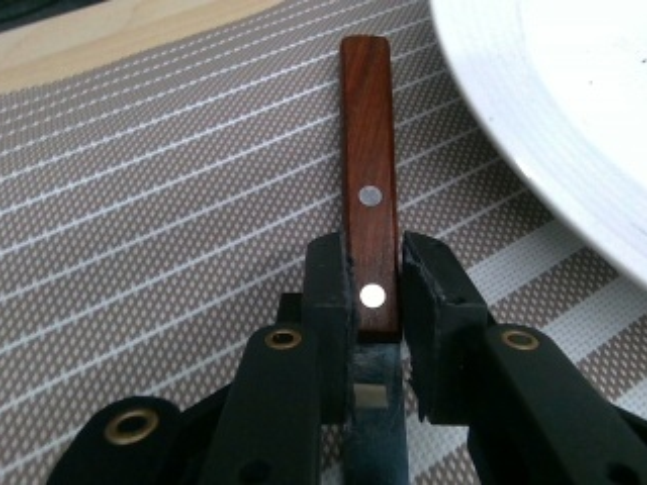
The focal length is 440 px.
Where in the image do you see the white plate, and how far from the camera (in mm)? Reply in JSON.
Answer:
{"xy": [635, 122], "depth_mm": 131}

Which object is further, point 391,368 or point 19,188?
point 19,188

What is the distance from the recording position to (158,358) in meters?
0.106

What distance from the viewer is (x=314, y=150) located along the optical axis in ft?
0.436

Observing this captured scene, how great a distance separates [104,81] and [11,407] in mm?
113

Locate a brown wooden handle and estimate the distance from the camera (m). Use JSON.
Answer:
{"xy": [366, 130], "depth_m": 0.107}

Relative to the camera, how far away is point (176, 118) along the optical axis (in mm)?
138

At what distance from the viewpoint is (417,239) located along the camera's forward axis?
0.094 metres

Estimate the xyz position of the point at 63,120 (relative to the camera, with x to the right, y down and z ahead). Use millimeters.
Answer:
(-84, -40, 144)

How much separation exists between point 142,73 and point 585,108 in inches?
5.89

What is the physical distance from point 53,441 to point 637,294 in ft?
0.486

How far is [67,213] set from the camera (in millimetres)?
122

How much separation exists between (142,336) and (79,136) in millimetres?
69

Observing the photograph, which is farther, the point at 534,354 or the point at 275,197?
the point at 275,197

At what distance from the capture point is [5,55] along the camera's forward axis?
0.580 feet

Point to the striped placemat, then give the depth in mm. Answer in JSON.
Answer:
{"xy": [130, 203], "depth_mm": 124}

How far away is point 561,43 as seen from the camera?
0.463 feet

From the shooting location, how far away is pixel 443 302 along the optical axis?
0.072 metres

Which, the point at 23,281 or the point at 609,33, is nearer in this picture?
the point at 23,281

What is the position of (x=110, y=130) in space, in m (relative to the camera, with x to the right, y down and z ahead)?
(-0.065, -0.035, 0.136)
